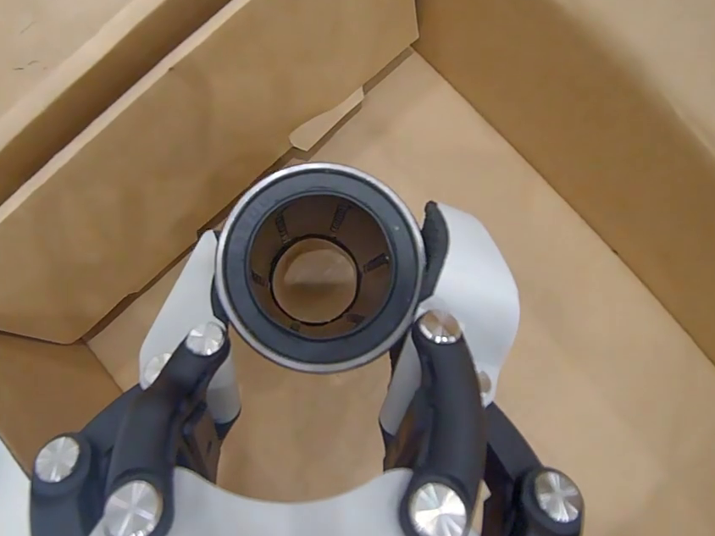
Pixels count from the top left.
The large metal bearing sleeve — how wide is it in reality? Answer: 5.2cm
